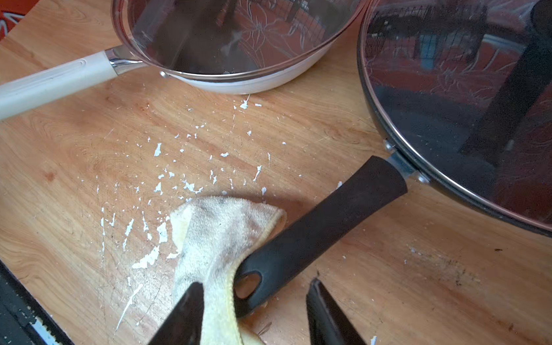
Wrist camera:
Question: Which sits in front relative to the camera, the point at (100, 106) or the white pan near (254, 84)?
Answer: The white pan near (254, 84).

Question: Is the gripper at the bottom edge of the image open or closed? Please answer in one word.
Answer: Open

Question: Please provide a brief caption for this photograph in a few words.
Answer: Cookware and a cloth on a wooden surface

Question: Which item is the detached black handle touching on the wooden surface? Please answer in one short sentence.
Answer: The black handle is touching a pale cloth.

